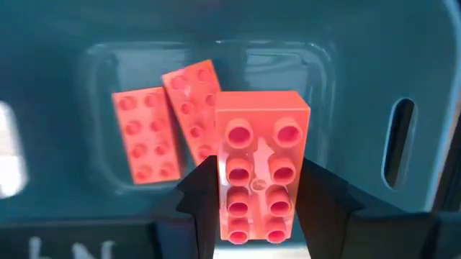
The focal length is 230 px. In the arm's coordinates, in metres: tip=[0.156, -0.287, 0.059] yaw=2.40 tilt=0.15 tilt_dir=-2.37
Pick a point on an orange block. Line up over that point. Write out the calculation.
Orange block: at (261, 137)
Going straight down, the gripper lands at: (251, 167)
Error right in the picture ~ -0.001 m
Error up in the picture ~ 0.022 m
Picture right, in the arm's axes = (cos(yaw), sin(yaw)) = (cos(2.40), sin(2.40)) = (-0.737, 0.675)
Picture up, in the arm's axes = (-sin(yaw), cos(yaw)) = (-0.675, -0.737)
Move = error right * picture right + error up * picture up = -0.001 * (-0.737, 0.675) + 0.022 * (-0.675, -0.737) = (-0.014, -0.017) m
Goal = tip + move = (0.156, -0.287) + (-0.014, -0.017) = (0.142, -0.304) m
Distance to move = sqrt((-0.014)**2 + (-0.017)**2) = 0.022 m
Lined up before the move (within 0.02 m)? 0.022 >= 0.02, so no
